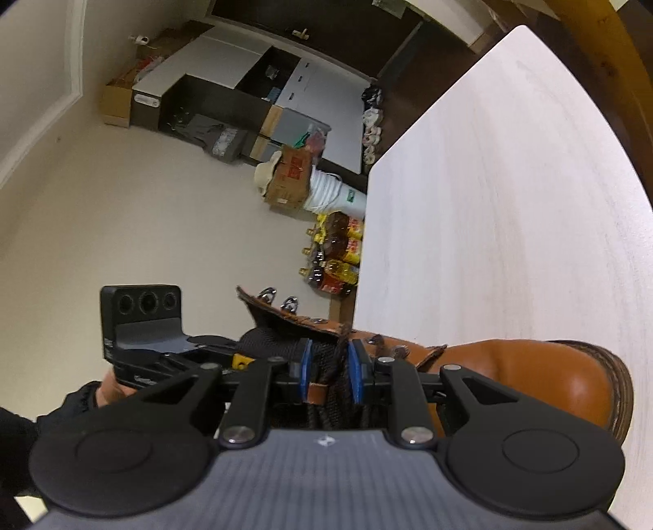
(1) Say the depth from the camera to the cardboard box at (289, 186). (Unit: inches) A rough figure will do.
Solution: 80 inches
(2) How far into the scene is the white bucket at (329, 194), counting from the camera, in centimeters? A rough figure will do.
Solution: 215 centimeters
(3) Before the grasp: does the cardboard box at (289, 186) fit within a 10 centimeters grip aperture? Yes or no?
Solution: No
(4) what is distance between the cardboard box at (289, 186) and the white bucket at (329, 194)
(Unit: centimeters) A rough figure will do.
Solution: 30 centimeters
